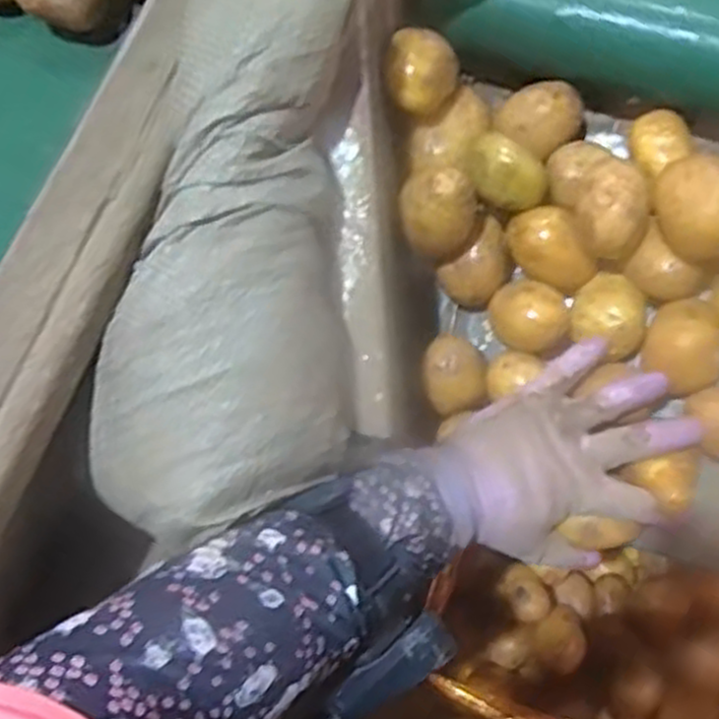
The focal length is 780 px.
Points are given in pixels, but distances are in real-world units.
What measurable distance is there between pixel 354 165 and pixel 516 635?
0.384 m

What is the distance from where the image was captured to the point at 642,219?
0.443m

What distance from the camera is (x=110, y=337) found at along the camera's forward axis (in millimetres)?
393

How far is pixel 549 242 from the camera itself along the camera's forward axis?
0.473 meters

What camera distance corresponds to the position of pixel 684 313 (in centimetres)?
44.3

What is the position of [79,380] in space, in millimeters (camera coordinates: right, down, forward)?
(-118, 12, 388)

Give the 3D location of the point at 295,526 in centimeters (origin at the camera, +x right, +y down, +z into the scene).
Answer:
(-2.5, 7.9, 37.3)

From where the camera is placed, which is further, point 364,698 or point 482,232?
point 482,232

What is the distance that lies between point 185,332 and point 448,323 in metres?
0.212

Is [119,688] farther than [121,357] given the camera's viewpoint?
No

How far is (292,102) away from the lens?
15.62 inches

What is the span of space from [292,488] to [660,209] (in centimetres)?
25.4

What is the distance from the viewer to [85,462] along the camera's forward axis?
1.319 ft

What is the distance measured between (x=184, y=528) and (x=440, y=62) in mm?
300

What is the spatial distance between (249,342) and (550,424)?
0.177 metres

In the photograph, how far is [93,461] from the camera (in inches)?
15.74

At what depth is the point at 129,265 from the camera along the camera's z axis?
39.8 centimetres

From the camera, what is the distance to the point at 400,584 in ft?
1.265

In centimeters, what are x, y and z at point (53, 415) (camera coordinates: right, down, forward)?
(-12.7, 2.7, 38.1)

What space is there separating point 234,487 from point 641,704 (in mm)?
362

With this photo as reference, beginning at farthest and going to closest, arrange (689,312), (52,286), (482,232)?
(482,232) > (689,312) > (52,286)

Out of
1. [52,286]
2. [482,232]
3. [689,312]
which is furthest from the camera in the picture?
[482,232]

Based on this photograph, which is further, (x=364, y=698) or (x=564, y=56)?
(x=564, y=56)
